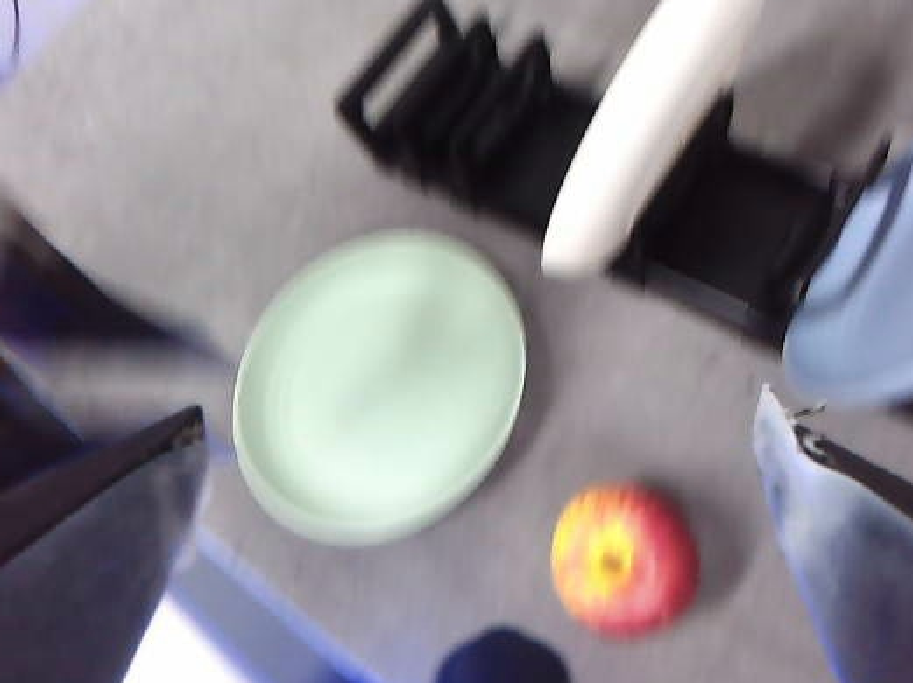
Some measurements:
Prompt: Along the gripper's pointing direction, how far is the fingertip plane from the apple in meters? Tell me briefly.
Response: Still 0.185 m.

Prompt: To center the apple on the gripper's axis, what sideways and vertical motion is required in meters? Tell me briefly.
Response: Just 0.063 m right and 0.187 m down.

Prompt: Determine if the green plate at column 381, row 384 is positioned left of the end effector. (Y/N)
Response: Y

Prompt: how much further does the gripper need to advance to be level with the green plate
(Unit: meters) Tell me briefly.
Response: Close to 0.342 m.

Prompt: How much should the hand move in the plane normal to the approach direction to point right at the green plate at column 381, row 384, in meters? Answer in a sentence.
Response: You'd move 0.071 m left and 0.180 m down.

